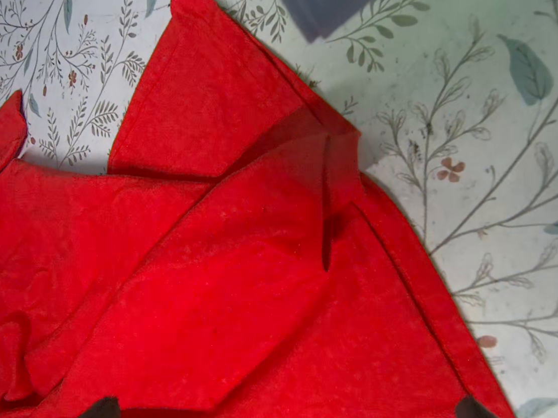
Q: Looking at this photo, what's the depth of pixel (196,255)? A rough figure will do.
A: 8 inches
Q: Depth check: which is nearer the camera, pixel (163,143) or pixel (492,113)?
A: Pixel (492,113)
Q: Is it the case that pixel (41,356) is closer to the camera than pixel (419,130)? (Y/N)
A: N
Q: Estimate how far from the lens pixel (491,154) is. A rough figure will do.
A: 6 inches
